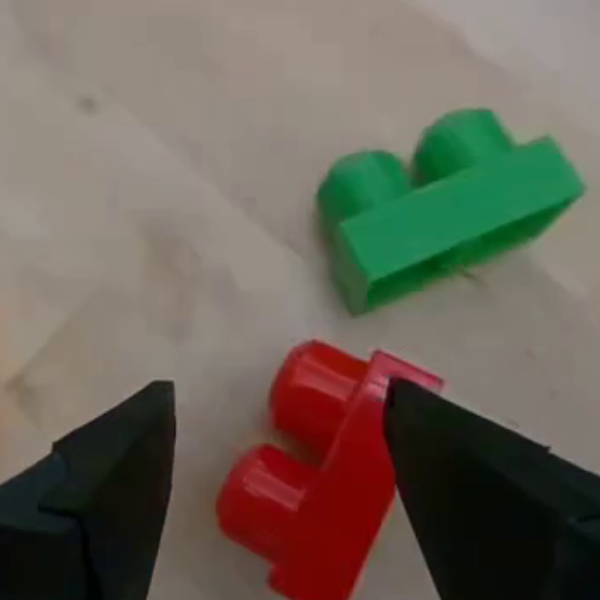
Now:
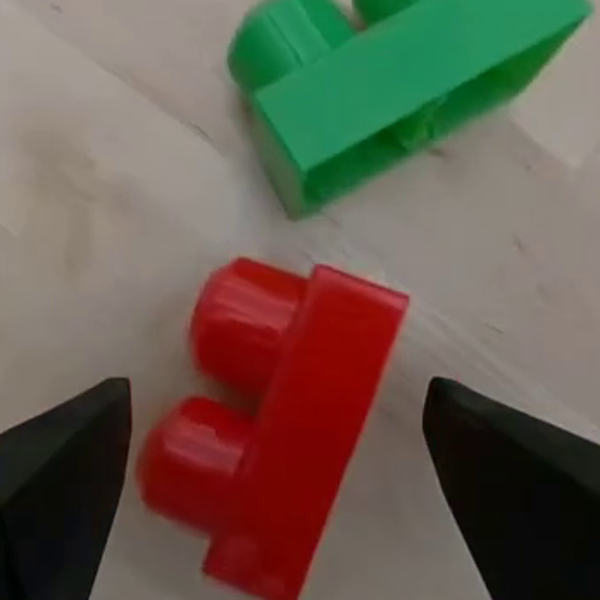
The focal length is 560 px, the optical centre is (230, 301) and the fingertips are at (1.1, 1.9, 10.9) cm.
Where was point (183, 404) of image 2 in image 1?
[259, 450]
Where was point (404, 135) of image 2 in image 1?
[445, 261]
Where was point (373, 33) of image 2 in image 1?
[429, 190]
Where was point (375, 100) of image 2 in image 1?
[428, 236]
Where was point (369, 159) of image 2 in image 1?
[419, 277]
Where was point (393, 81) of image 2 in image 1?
[442, 224]
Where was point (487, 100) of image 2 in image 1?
[511, 243]
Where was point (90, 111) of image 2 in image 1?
[204, 221]
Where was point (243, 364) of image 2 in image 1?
[312, 424]
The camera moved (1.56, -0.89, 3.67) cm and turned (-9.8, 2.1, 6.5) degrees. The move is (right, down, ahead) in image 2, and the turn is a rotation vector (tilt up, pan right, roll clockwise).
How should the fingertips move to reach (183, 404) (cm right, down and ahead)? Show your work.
Match in image 1: (259, 450)
Lens distortion: small
With the camera's turn undone = (259, 450) rotated by (9.8, -2.1, -6.5) degrees = (249, 348)
Shift in x = 249 - 183 = 66 px
Pixels from centre = 249 - 230 = 19 px
Depth = (focal length × move right - pixels from centre × move ahead) / shift = (560 × 1.56 - 19 × 3.67) / 66 = (873.6 - 69.73) / 66 = 803.87 / 66 = 12.2 cm
Right of the camera = (x - centre x) × depth / focal length = (183 - 230) × 12.2 / 560 = -1.0 cm
Down from the camera = (y - centre y) × depth / focal length = (404 - 301) × 12.2 / 560 = 2.2 cm
Offset = (right, down, depth) - fingertips = (-1.0, 2.2, 12.2) - (1.1, 1.9, 10.9) = (-2.1, 0.3, 1.3) cm
Between the fingers? maybe
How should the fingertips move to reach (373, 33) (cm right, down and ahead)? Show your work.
Match in image 1: (429, 190)
Lens distortion: small
With the camera's turn undone = (429, 190) rotated by (9.8, -2.1, -6.5) degrees = (396, 66)
Shift in y = 66 - 33 = 33 px
Pixels from centre = 66 - 301 = -235 px
Depth = (focal length × move down - pixels from centre × move ahead) / shift = (560 × (-0.89) - (-235) × 3.67) / 33 = (-498.4 - (-862.45)) / 33 = 364.05 / 33 = 11.0 cm
Right of the camera = (x - centre x) × depth / focal length = (373 - 230) × 11.0 / 560 = 2.8 cm
Down from the camera = (y - centre y) × depth / focal length = (33 - 301) × 11.0 / 560 = -5.3 cm
Offset = (right, down, depth) - fingertips = (2.8, -5.3, 11.0) - (1.1, 1.9, 10.9) = (1.7, -7.2, 0.1) cm
Between the fingers? no
